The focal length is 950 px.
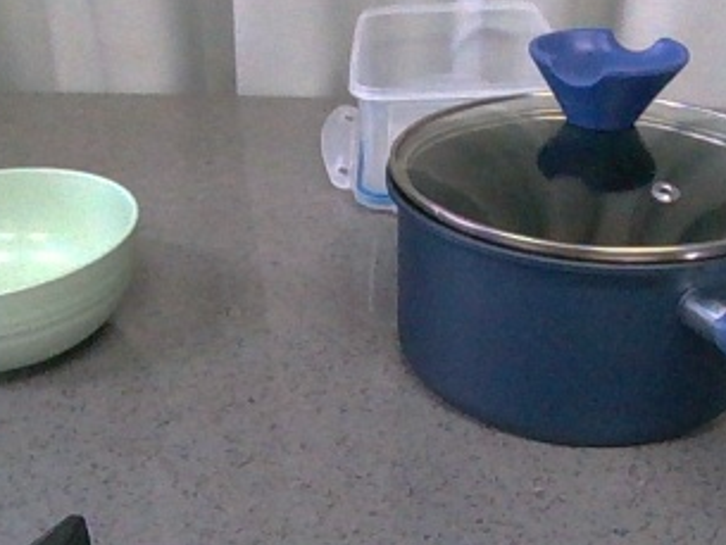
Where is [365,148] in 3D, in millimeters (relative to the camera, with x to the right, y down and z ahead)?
(2, -72, 561)

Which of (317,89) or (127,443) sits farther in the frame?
(317,89)

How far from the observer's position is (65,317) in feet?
1.32

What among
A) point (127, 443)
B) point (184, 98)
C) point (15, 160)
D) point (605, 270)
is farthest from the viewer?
point (184, 98)

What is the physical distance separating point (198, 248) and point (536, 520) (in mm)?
270

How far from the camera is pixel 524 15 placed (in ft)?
2.33

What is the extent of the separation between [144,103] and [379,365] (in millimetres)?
415

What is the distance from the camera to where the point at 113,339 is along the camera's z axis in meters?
0.45

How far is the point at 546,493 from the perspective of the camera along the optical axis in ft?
1.13

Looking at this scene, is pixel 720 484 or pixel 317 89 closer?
pixel 720 484

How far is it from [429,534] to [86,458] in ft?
0.46

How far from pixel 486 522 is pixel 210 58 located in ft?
1.84

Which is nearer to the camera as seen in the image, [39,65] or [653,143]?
[653,143]

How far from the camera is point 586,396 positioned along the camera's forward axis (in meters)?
0.35

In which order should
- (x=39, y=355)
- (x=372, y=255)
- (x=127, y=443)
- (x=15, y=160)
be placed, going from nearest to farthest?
(x=127, y=443)
(x=39, y=355)
(x=372, y=255)
(x=15, y=160)

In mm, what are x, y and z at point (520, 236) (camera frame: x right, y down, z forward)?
(55, -12, 333)

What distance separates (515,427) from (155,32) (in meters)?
0.52

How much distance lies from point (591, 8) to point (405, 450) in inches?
18.95

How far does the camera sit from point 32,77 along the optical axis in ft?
2.64

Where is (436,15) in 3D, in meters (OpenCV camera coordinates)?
(0.056, -0.192, 0.723)

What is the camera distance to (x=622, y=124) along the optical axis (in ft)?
1.26

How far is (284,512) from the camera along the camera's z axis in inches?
13.32

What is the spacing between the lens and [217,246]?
533mm
